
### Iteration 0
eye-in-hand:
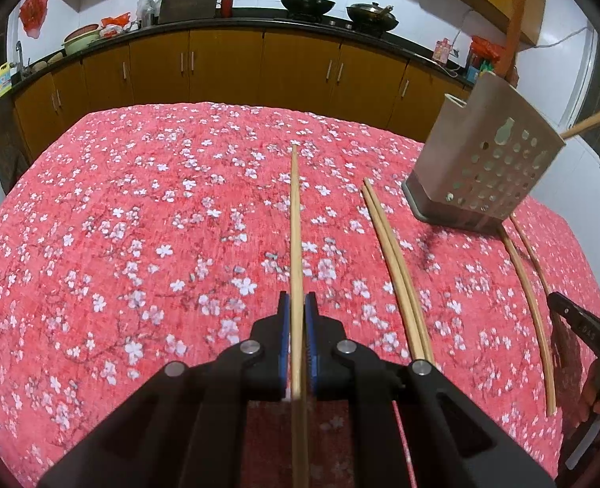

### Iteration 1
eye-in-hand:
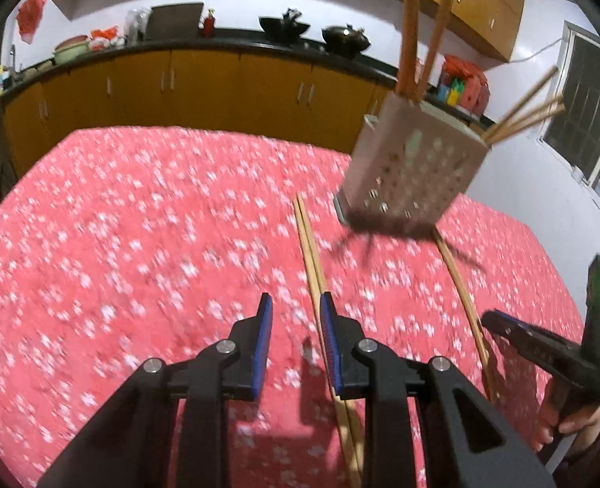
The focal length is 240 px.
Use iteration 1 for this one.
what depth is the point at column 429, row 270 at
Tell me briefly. The point at column 429, row 270 sits about 24.3 centimetres away.
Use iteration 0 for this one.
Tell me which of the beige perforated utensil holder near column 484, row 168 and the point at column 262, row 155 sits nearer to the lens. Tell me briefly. That's the beige perforated utensil holder near column 484, row 168.
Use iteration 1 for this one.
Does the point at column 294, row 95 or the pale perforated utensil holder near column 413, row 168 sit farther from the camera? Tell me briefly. The more distant is the point at column 294, row 95.
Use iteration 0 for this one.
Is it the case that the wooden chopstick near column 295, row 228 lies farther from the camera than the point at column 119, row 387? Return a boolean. true
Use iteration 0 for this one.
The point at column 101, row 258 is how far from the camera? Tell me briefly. Close to 12.1 centimetres.
